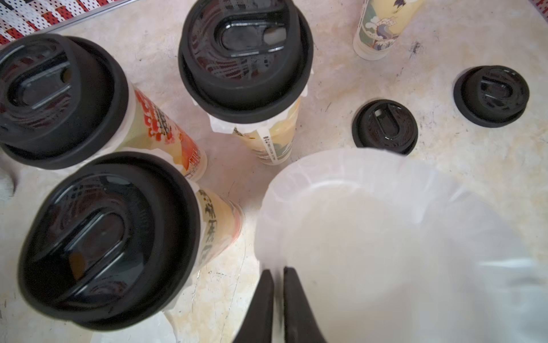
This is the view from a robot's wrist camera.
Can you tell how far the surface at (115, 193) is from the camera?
9.8cm
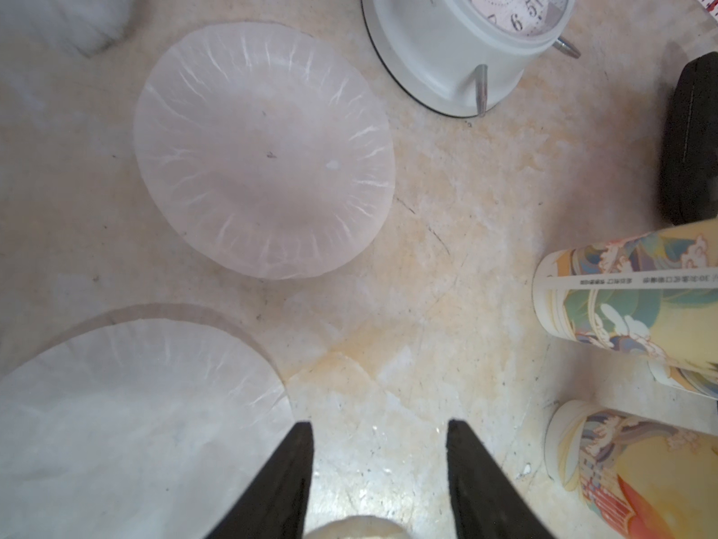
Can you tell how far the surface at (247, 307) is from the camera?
14.9cm
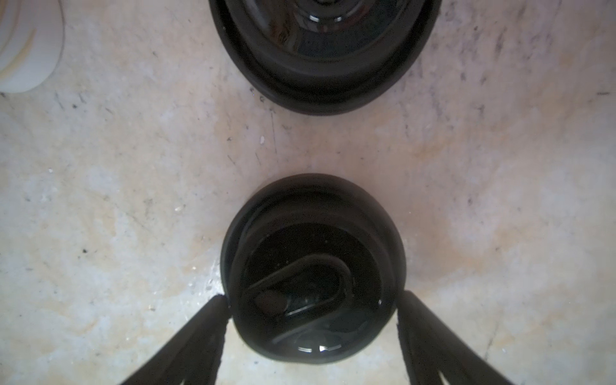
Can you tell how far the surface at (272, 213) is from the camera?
9.4cm
